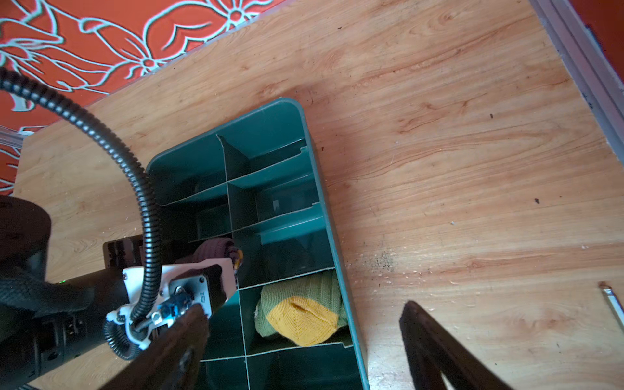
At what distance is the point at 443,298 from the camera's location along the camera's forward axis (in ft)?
0.764

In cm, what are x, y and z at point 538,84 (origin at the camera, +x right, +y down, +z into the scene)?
(26.4, -11.0, 24.6)

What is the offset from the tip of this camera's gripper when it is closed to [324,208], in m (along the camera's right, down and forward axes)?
(0.020, -0.033, 0.105)

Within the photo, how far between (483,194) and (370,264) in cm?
14.4

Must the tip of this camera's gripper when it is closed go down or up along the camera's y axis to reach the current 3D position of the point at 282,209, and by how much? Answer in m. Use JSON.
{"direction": "up", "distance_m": 0.023}

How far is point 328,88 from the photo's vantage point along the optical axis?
333mm

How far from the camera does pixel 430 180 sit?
0.261 m

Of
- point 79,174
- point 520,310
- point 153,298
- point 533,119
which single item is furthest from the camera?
point 79,174

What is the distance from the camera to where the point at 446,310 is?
23.0cm

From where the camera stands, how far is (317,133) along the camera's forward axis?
1.058 feet

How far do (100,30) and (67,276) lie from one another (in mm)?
457

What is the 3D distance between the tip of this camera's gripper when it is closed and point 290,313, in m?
0.145

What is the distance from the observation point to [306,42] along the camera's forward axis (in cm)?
36.5

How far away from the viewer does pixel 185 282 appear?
169mm

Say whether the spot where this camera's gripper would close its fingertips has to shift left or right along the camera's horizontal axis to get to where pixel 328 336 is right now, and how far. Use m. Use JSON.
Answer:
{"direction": "right", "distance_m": 0.025}

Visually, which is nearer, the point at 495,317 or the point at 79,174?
the point at 495,317

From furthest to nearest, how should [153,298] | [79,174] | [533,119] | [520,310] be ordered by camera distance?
[79,174]
[533,119]
[520,310]
[153,298]

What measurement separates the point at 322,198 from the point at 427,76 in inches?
8.86

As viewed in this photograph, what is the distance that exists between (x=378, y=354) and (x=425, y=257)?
11.3 centimetres

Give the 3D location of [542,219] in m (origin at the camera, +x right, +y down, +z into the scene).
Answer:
(0.241, 0.029, 0.221)

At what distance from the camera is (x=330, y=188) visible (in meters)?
0.299

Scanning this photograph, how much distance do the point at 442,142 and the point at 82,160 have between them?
719 millimetres

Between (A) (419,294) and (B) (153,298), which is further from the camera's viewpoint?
(A) (419,294)

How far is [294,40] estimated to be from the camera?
37.4 cm

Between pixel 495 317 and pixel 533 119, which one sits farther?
pixel 533 119

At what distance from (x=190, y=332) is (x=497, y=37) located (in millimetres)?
408

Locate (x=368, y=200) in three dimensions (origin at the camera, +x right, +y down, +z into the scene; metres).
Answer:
(0.082, 0.014, 0.279)
